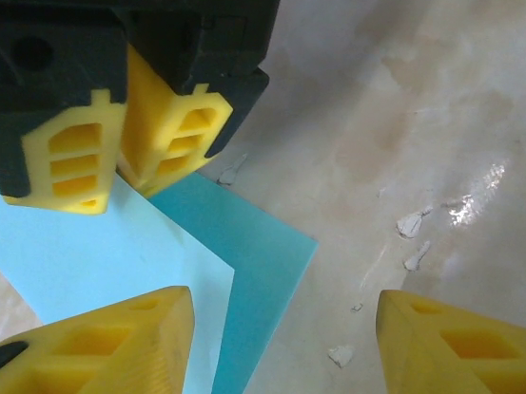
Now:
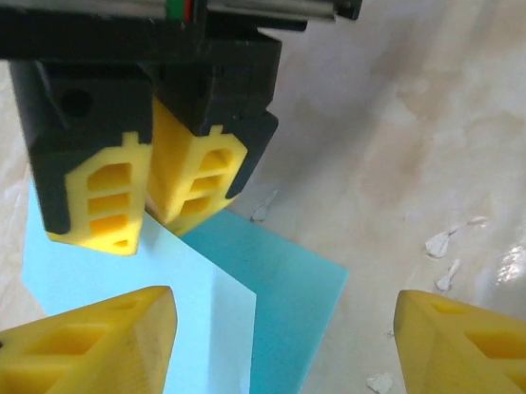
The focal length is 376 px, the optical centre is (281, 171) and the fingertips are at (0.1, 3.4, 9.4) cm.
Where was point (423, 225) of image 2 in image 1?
[397, 203]
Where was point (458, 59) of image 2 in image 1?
[453, 27]
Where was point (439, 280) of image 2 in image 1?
[408, 260]
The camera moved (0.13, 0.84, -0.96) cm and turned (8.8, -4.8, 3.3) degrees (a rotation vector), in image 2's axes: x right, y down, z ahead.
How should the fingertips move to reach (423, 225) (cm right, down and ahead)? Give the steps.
Same point in image 1: (397, 203)
Lens distortion: small
With the camera's turn undone = (397, 203) rotated by (-8.8, 4.8, -3.3) degrees = (439, 256)
Parallax in y = 256 - 225 = 31 px
Pixels from centre = 256 - 171 = 85 px
Depth = (focal length × move down - pixels from centre × move ahead) / parallax = (376 × 0.84 - 85 × (-0.96)) / 31 = (315.84 - (-81.6)) / 31 = 397.44 / 31 = 12.8 cm
Right of the camera = (x - centre x) × depth / focal length = (423 - 281) × 12.8 / 376 = 4.8 cm
Down from the camera = (y - centre y) × depth / focal length = (225 - 171) × 12.8 / 376 = 1.8 cm
From the fingertips = (right, down, depth) - fingertips = (4.8, 1.8, 12.8) - (0.1, 3.4, 9.4) = (4.7, -1.6, 3.4) cm
Between the fingers? no
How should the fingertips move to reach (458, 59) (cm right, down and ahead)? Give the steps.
Same point in image 1: (453, 27)
Lens distortion: small
With the camera's turn undone = (453, 27) rotated by (-8.8, 4.8, -3.3) degrees = (476, 75)
Parallax in x = 476 - 458 = 18 px
Pixels from centre = 476 - 281 = 195 px
Depth = (focal length × move right - pixels from centre × move ahead) / parallax = (376 × 0.13 - 195 × (-0.96)) / 18 = (48.88 - (-187.2)) / 18 = 236.08 / 18 = 13.1 cm
Right of the camera = (x - centre x) × depth / focal length = (458 - 281) × 13.1 / 376 = 6.2 cm
Down from the camera = (y - centre y) × depth / focal length = (59 - 171) × 13.1 / 376 = -3.9 cm
From the fingertips = (right, down, depth) - fingertips = (6.2, -3.9, 13.1) - (0.1, 3.4, 9.4) = (6.1, -7.3, 3.7) cm
Between the fingers? no
